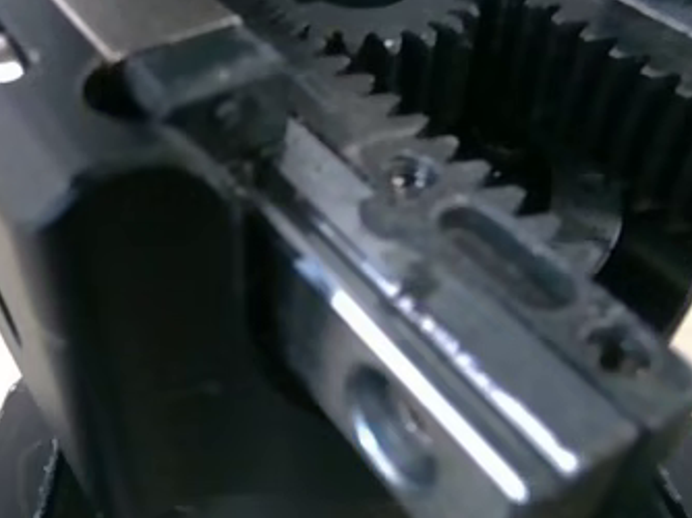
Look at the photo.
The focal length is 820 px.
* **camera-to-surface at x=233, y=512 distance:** 8 centimeters
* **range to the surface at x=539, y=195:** 7 centimeters
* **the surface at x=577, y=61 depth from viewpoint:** 7 centimeters
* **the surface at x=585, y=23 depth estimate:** 7 centimeters
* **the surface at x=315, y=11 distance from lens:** 6 centimeters
